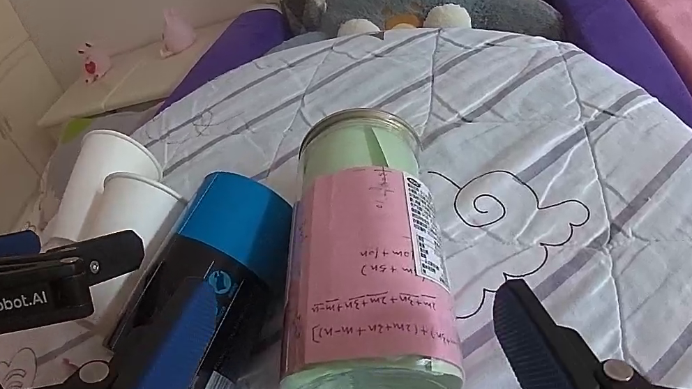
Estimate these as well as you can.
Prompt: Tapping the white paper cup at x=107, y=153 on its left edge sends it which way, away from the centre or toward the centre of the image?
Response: toward the centre

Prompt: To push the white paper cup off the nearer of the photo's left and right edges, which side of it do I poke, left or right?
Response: right

